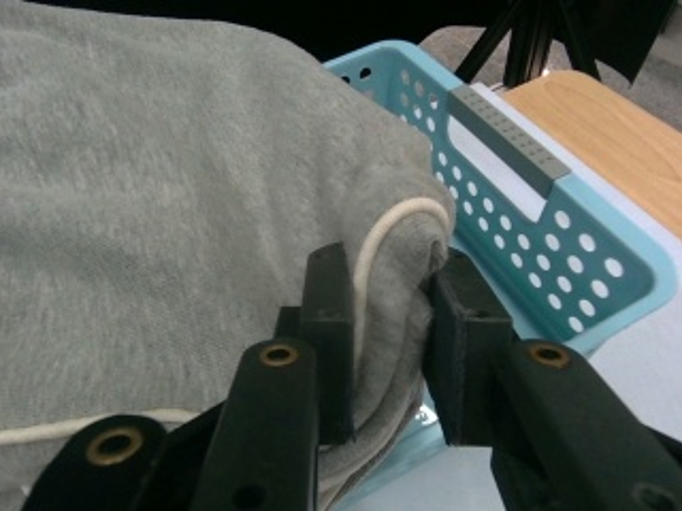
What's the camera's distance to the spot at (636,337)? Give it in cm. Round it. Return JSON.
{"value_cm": 24}
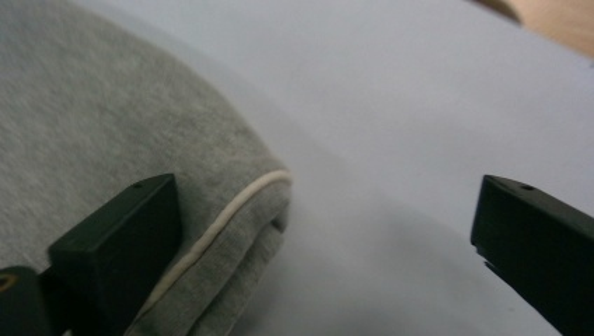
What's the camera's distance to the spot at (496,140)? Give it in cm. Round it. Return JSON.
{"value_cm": 13}
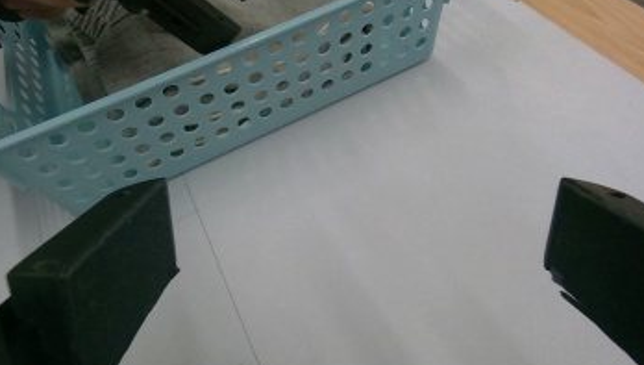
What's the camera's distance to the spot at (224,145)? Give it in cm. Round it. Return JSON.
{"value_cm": 26}
